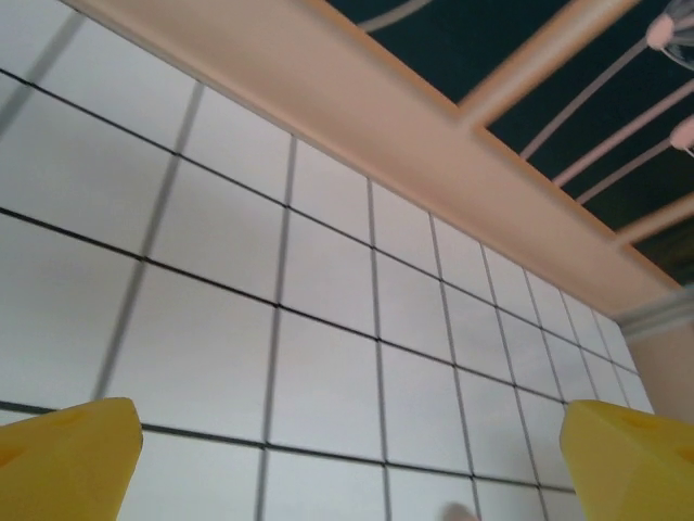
Next: the surface at [337, 449] or the surface at [508, 436], which is closer to the camera?
Answer: The surface at [337, 449].
distance from camera to the surface at [639, 50]?
Answer: Around 0.405 m.
For the log: distance between the surface at [337, 449] and the surface at [146, 365]?
Answer: Around 0.140 m.
Does the surface at [463, 440] or the surface at [397, 481] sit farther from the camera?
Answer: The surface at [463, 440].
Please tell me the depth of the surface at [146, 365] as seen from the camera.
Answer: Around 0.246 m.
From the camera, how far is the surface at [86, 42]?
Answer: Around 0.330 m.
The surface at [639, 50] is how far from the surface at [463, 440]?
Answer: Around 0.401 m.
